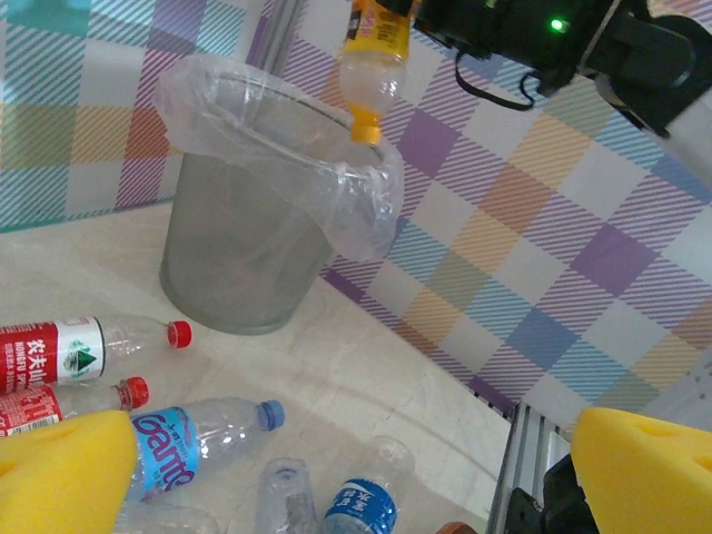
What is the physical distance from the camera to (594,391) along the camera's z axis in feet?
2.416

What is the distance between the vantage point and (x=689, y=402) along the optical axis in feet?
1.239

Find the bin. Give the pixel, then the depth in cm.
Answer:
(234, 256), 52.8 cm

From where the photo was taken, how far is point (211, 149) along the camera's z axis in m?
0.449

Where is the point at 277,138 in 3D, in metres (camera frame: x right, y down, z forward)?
(-0.111, -0.199, 0.669)

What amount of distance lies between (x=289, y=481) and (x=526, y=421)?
0.499m

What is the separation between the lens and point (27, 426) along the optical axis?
1.115 ft

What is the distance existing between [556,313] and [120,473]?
0.753 metres

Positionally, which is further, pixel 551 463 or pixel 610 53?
pixel 551 463

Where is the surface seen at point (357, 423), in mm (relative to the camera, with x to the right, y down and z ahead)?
(10, 205, 576)

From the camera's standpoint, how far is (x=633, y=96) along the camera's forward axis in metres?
0.296

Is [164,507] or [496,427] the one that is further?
[496,427]

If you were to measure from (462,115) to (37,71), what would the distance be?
0.586 m

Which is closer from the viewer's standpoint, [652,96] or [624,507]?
[624,507]

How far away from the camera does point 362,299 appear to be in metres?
0.886

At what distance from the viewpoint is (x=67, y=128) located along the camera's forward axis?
0.577m

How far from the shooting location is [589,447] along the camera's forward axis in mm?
88

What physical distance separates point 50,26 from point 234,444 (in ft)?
1.655
